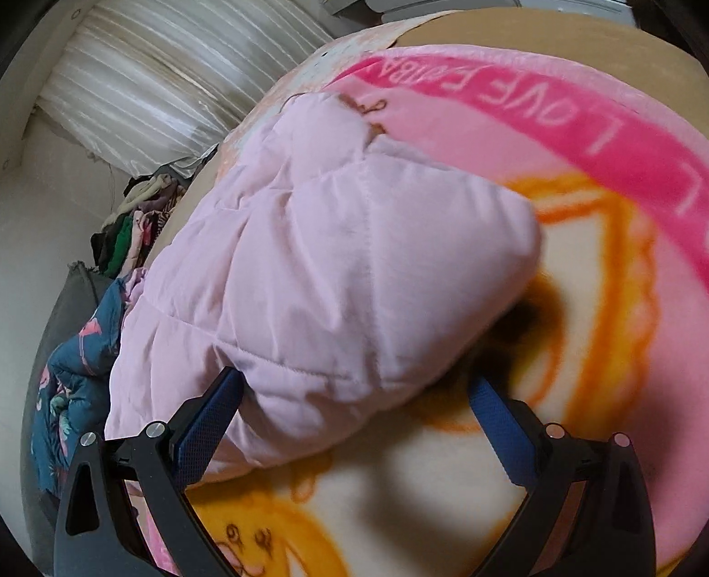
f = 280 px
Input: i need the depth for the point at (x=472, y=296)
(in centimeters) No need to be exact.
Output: 8
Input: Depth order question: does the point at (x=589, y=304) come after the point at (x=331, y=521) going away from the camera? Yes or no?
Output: No.
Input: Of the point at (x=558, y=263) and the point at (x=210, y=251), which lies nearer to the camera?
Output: point at (x=558, y=263)
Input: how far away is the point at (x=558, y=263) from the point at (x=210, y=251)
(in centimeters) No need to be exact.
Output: 17
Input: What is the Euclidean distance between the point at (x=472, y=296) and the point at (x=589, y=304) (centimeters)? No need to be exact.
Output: 7
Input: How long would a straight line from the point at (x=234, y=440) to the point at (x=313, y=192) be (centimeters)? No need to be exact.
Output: 12
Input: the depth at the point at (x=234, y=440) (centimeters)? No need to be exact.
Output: 12
